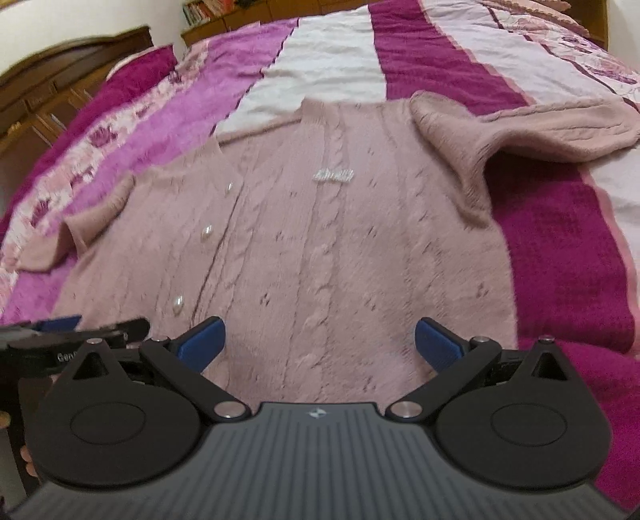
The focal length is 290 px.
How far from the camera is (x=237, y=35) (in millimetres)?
1015

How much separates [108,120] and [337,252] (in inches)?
43.55

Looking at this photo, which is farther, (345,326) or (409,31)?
(409,31)

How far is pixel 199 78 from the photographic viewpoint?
3.096 feet

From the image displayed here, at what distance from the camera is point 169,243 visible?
25.7cm

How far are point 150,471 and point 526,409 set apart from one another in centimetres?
7.4

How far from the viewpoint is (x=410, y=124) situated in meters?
0.276

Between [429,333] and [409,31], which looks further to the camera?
[409,31]

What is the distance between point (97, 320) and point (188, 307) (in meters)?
0.136

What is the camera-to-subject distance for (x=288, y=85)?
50.5 centimetres

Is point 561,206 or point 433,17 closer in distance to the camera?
point 561,206

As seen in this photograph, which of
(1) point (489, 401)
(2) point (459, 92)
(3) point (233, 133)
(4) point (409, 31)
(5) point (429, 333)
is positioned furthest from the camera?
(4) point (409, 31)

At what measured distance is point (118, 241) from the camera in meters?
0.303

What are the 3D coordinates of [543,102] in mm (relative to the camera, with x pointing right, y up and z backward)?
(271, 178, -249)

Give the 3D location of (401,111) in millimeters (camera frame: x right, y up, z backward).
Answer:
(91, 153, -295)

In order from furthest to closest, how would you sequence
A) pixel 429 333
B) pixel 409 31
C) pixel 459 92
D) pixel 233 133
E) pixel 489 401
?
pixel 409 31, pixel 233 133, pixel 459 92, pixel 429 333, pixel 489 401

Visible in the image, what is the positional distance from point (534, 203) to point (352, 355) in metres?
0.167

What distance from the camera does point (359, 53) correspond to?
0.544 metres

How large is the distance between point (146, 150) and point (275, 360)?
0.545m

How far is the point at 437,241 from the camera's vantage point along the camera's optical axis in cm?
17.5

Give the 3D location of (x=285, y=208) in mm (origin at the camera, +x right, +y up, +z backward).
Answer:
(-27, 34, -239)

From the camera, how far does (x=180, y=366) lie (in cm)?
6.9

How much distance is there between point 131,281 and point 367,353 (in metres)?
0.227
